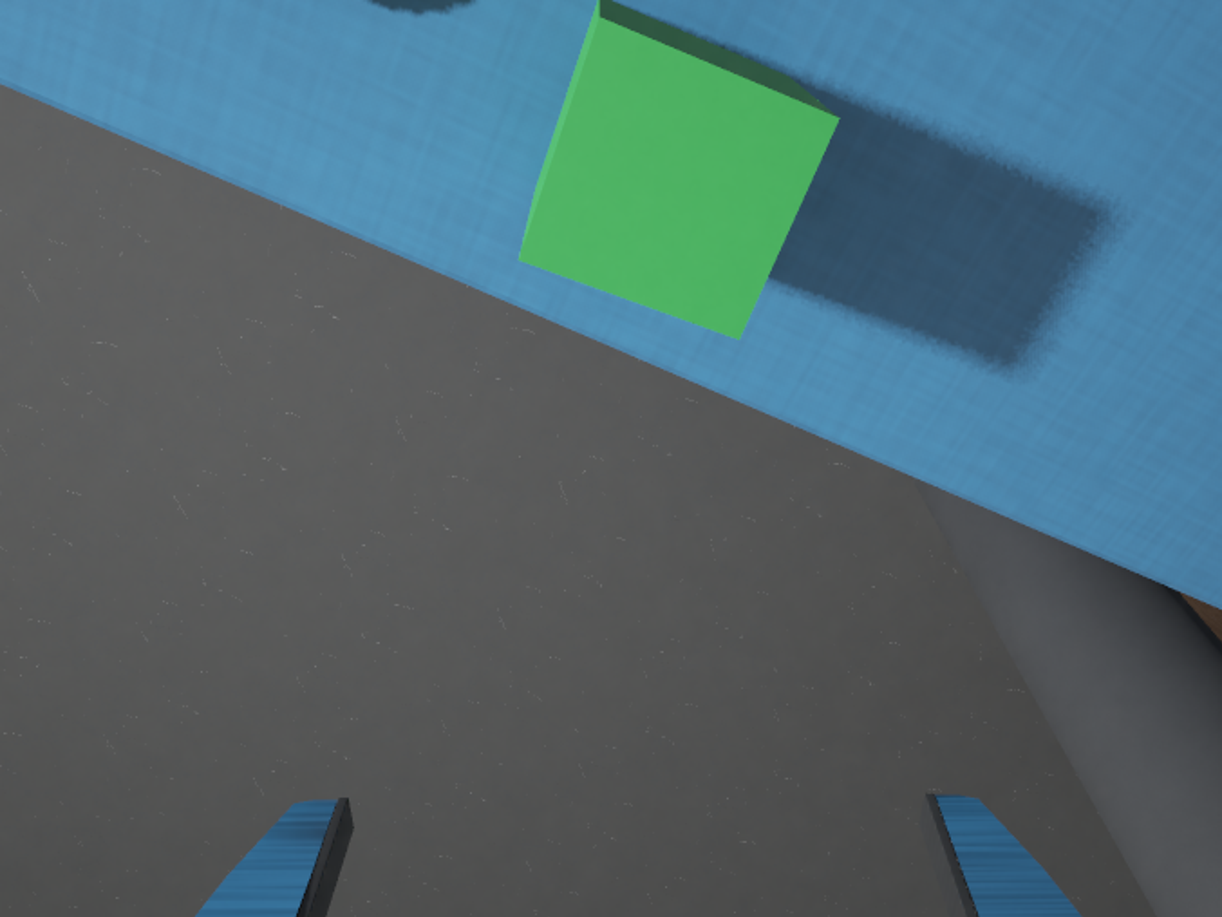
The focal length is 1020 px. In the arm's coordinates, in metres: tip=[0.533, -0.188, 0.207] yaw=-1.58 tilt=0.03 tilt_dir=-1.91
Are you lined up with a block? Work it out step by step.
Block: at (673, 170)
Where the gripper would land: (615, 304)
Offset right in the picture ≈ 0.010 m
Offset up in the picture ≈ 0.043 m
Picture right, in the arm's axes = (cos(yaw), sin(yaw)) = (cos(-1.58), sin(-1.58)) = (-0.009, -1.000)
Picture up, in the arm's axes = (-sin(yaw), cos(yaw)) = (1.000, -0.009)
Move = offset right × picture right + offset up × picture up = 0.010 × (-0.009, -1.000) + 0.043 × (1.000, -0.009) = (0.043, -0.010) m
New position = tip + move = (0.533, -0.188) + (0.043, -0.010) = (0.576, -0.198) m
Distance to move = √(0.043² + (-0.010)²) = 0.044 m
Lined up (within 0.02 m)? 0.044 ≥ 0.02, so no
